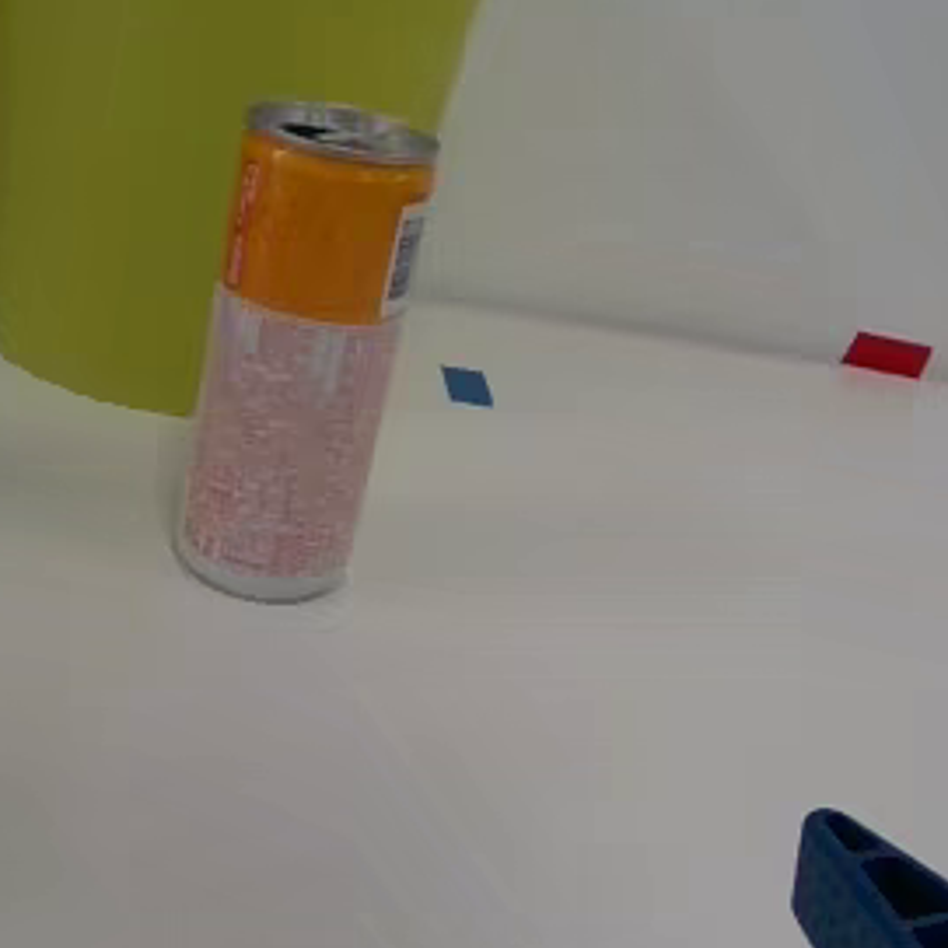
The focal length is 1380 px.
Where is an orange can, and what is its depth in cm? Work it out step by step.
Location: (306, 348)
Edge pixels: (250, 599), (348, 109)
Size in pixels = √((348 − 250)² + (599 − 109)²) = 500 px
True size ≈ 13.9 cm
Distance = focal length × true size ÷ size in pixels = 1380 × 13.9 ÷ 500 = 38.4 cm
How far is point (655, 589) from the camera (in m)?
0.448
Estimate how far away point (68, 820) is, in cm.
30.1
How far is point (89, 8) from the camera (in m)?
0.433
